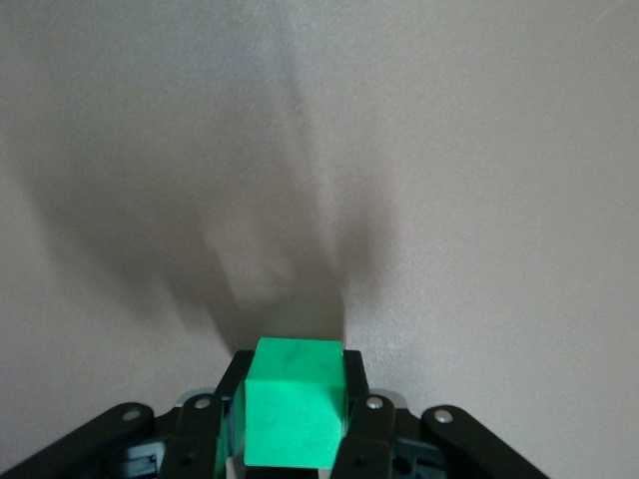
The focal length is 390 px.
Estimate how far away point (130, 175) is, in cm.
14.9
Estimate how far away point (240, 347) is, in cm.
17.2
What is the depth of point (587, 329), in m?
0.17
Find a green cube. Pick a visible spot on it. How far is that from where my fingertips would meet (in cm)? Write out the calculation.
Where the fingertips would meet: pixel (298, 389), depth ≈ 16.4 cm
Green cube: pixel (296, 412), depth ≈ 12.7 cm
Ahead = object depth - fingertip depth = 12.7 - 16.4 = -3.7 cm
Right of the fingertips ≈ 0.2 cm
Down from the fingertips ≈ -0.7 cm
Straight-line distance = √(ahead² + right² + down²) = √((-3.7)² + 0.2² + (-0.7)²) = 3.8 cm
